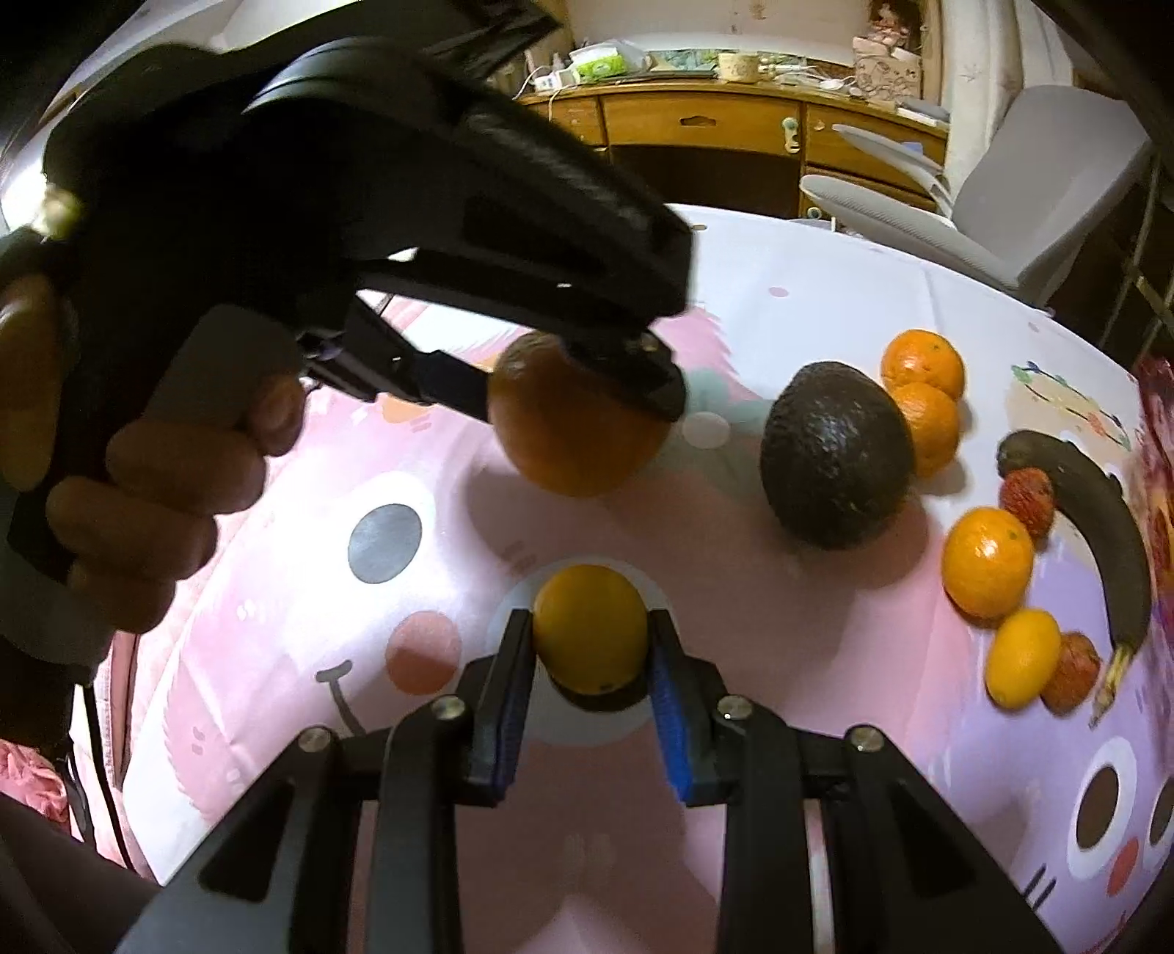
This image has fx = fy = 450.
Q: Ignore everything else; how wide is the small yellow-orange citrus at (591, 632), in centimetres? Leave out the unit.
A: 3
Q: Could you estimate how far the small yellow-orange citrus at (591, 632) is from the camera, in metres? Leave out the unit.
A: 0.11
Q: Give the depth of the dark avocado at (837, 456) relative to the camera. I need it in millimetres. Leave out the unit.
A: 115
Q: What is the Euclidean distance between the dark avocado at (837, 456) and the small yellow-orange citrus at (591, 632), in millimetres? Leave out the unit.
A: 85
